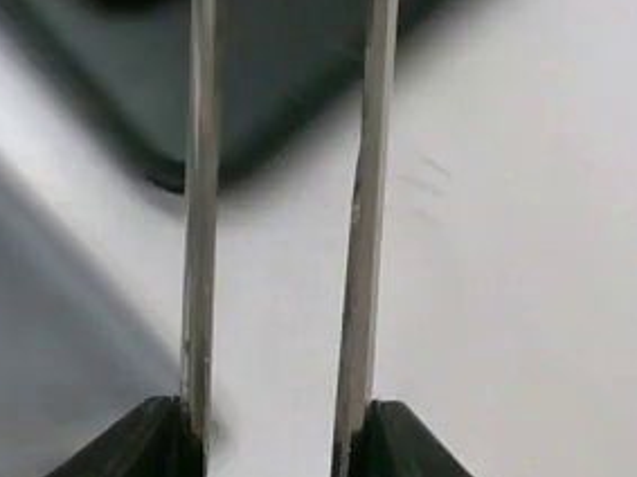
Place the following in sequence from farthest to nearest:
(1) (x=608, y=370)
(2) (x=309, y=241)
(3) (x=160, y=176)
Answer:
(1) (x=608, y=370) → (2) (x=309, y=241) → (3) (x=160, y=176)

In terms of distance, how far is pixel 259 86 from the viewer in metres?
0.350

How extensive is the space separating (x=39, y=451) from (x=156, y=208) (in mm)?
98

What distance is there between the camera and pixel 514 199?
375mm

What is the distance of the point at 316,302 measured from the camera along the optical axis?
34.5cm

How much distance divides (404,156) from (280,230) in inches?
2.41

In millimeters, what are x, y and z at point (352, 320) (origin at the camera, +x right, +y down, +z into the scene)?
(13, 32, 344)

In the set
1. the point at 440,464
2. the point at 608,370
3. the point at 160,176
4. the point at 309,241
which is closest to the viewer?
the point at 440,464

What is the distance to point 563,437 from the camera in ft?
1.196

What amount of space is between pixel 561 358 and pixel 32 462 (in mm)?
215

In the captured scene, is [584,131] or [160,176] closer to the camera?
[160,176]

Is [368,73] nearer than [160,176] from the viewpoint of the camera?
No

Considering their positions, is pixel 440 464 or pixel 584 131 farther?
pixel 584 131

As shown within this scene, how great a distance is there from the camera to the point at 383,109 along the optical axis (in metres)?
0.361

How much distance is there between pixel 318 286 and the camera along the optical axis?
1.136 feet

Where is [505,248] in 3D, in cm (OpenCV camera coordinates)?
(7.8, 0.5, 37.0)

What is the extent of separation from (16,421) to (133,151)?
106mm

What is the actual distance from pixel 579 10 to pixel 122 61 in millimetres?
201

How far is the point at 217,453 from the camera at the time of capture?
1.067 feet

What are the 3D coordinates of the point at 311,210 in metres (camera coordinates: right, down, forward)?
(-0.003, -0.011, 0.350)

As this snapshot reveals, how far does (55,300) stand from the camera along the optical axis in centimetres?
30.6

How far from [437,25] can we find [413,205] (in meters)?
0.078

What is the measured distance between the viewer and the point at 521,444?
1.178 ft
